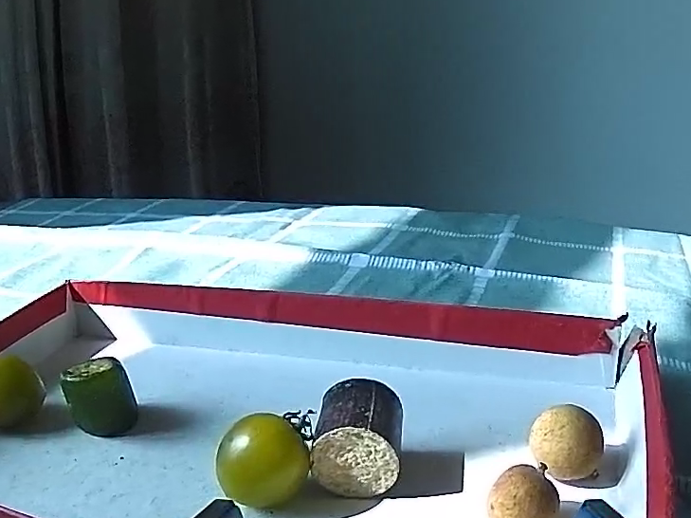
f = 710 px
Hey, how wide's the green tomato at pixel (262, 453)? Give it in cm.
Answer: 3 cm.
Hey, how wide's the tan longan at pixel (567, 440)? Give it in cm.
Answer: 3 cm.
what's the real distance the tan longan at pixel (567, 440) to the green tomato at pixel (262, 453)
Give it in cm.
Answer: 11 cm.
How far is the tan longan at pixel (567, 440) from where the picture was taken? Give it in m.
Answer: 0.26 m.
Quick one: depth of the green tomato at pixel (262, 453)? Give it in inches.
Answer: 10 in.
